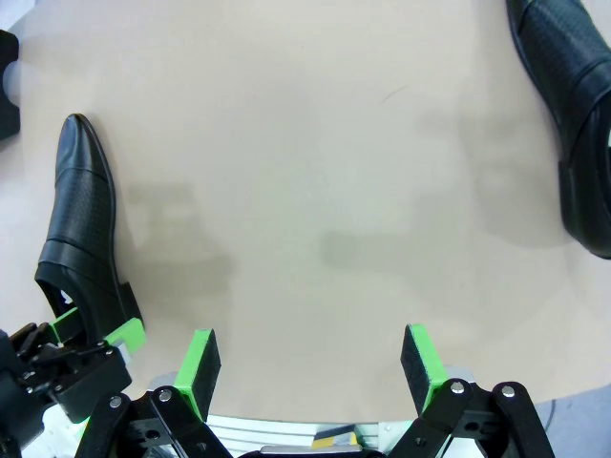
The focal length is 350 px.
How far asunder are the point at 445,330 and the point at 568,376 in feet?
0.557

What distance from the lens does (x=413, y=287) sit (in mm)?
292

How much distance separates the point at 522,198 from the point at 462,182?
0.190 feet

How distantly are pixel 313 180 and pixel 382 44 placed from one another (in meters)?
0.131

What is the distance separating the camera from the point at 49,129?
0.341m

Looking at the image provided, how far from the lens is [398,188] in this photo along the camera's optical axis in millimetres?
277

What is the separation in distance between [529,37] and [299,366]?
0.367 meters

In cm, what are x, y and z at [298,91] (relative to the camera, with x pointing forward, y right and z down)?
(27.6, -0.6, -12.3)

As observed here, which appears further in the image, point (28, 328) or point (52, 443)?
point (52, 443)

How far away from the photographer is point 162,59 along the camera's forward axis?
293 mm

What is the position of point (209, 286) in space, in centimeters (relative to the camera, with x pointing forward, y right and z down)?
(33.4, -9.5, 5.0)

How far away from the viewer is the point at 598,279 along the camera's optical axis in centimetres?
25.0

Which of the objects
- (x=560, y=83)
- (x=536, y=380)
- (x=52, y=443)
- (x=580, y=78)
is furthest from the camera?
(x=52, y=443)

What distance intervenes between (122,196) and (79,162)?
0.061 m

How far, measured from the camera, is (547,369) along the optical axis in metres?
0.279

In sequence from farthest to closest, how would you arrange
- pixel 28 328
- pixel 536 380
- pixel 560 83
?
pixel 536 380
pixel 28 328
pixel 560 83

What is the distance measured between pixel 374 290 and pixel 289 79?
19.7 centimetres

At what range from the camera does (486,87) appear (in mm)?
242

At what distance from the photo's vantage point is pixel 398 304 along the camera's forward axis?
0.977 feet

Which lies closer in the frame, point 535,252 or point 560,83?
point 560,83

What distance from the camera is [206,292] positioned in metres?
0.336

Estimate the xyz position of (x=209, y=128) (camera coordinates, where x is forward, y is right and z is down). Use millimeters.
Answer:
(299, -88, -99)
